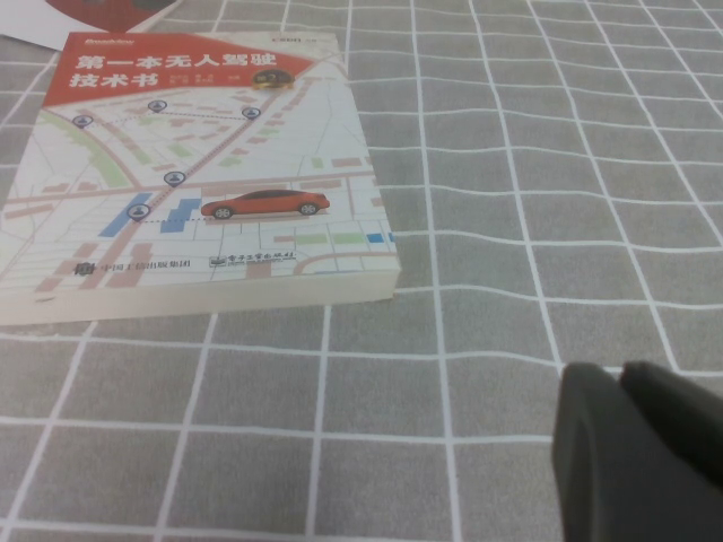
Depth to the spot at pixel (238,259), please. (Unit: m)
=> 0.293 m
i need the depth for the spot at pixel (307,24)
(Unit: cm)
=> 49.7 cm
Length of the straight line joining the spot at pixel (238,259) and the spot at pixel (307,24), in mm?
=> 270 mm
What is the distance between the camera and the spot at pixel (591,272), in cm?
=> 31.5 cm
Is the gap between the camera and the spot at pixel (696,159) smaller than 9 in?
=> No
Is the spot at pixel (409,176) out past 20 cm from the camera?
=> Yes
